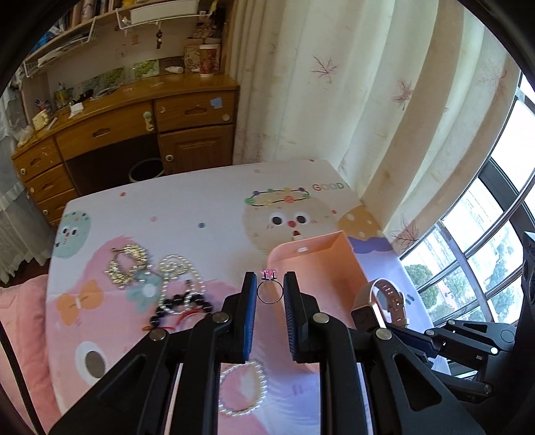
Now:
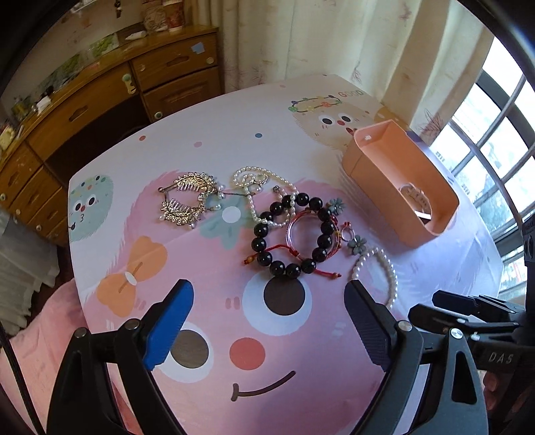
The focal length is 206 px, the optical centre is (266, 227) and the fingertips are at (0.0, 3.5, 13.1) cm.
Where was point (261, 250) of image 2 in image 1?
[155, 326]
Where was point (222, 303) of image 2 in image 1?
[122, 347]
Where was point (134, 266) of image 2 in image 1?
[82, 296]
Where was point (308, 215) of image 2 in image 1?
[201, 313]
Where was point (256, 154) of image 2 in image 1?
[190, 243]
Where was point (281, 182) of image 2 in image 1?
[194, 277]
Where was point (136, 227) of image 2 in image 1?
[92, 270]
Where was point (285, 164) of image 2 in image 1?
[207, 261]
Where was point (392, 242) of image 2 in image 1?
[281, 361]
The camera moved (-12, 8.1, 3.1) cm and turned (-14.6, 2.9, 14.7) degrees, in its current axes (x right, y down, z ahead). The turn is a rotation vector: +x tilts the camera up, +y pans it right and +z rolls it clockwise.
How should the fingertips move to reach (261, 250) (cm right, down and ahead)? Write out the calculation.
Same point in image 1: (155, 326)
Lens distortion: too large to triangulate
Depth: about 20.5 cm
Right of the camera = (x - centre x) * depth / focal length = (261 - 266) * 20.5 / 206 = -0.5 cm
Down from the camera = (y - centre y) * depth / focal length = (250 - 227) * 20.5 / 206 = 2.3 cm
Offset = (right, down, depth) - fingertips = (-0.5, 2.3, 20.5) - (0.0, 3.5, 13.1) = (-0.5, -1.2, 7.4) cm
If I closed now, would that point be between the fingertips? no
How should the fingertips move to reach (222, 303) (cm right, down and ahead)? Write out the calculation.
Same point in image 1: (122, 347)
Lens distortion: too large to triangulate
Depth: about 18.9 cm
Right of the camera: about -4.3 cm
Down from the camera: about 7.5 cm
Offset = (right, down, depth) - fingertips = (-4.3, 7.5, 18.9) - (0.0, 3.5, 13.1) = (-4.3, 4.0, 5.8) cm
If I closed now, would that point be between the fingertips? no
